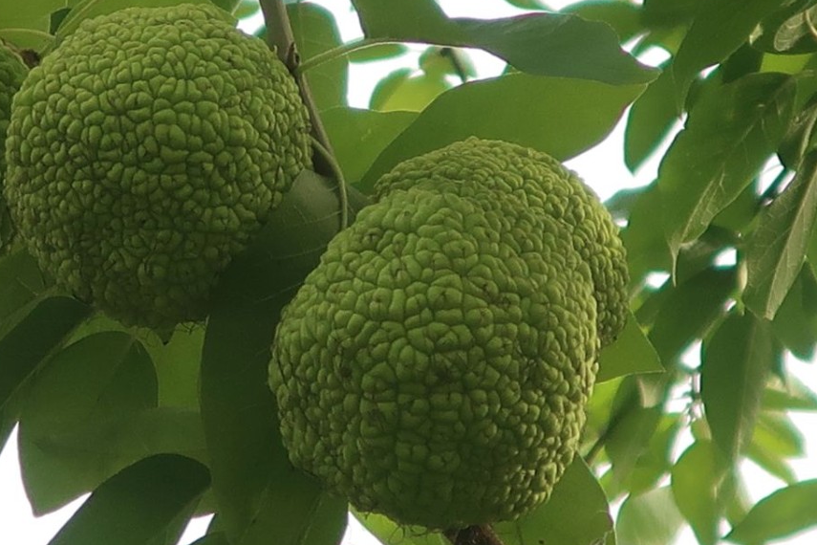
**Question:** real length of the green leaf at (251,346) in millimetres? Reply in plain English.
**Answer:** 116 mm.

